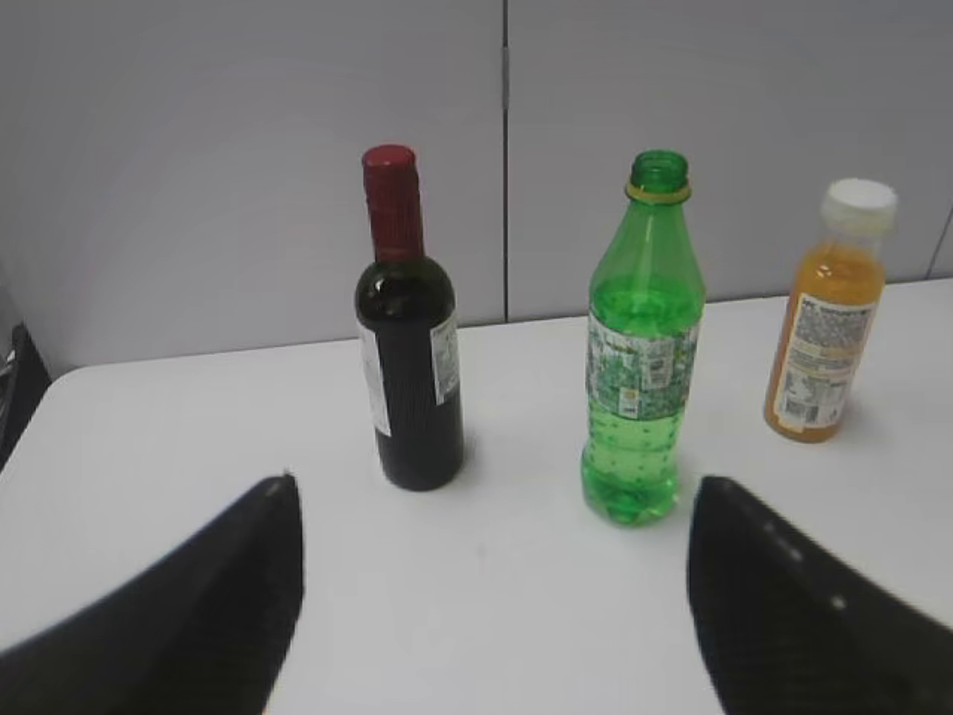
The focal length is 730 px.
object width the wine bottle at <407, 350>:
5.6 centimetres
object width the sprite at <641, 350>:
5.6 centimetres
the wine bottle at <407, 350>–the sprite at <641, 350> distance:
13.2 centimetres
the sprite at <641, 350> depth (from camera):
36.3 centimetres
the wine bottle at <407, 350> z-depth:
41.6 centimetres
